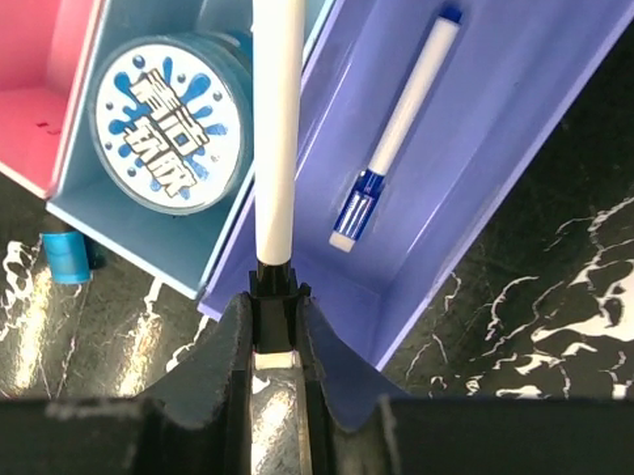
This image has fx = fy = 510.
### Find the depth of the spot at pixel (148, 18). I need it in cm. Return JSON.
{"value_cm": 20}

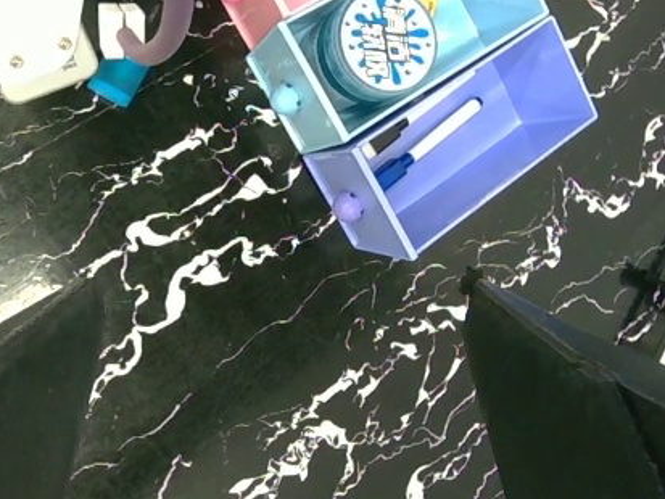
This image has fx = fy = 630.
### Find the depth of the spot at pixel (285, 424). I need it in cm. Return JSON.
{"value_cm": 42}

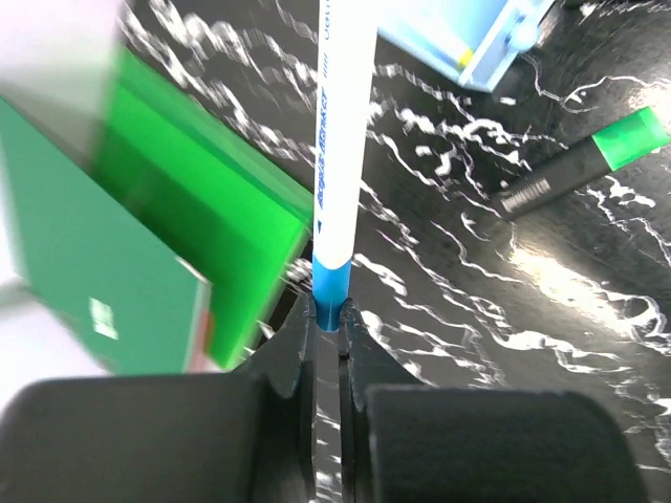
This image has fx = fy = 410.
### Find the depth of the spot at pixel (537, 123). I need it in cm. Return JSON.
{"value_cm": 28}

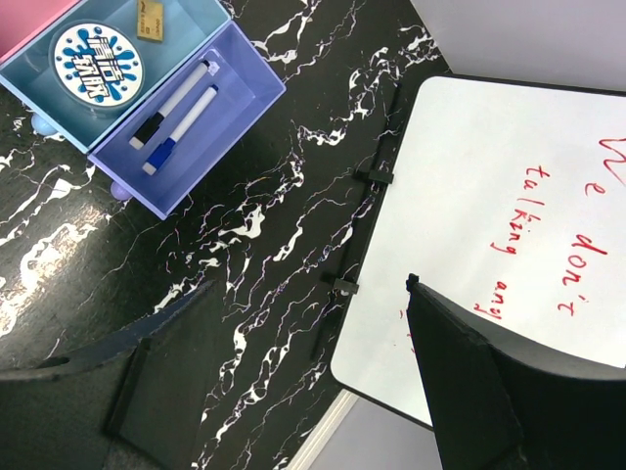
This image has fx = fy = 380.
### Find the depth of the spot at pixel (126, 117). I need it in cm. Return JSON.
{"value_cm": 30}

